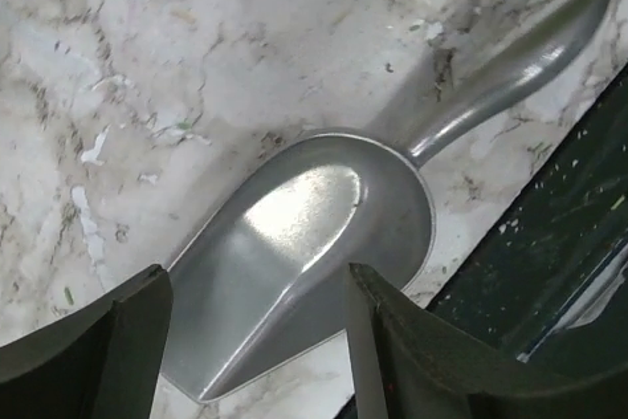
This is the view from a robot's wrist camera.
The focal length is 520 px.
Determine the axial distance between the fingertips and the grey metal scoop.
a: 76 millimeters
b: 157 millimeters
a
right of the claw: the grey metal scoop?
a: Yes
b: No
a
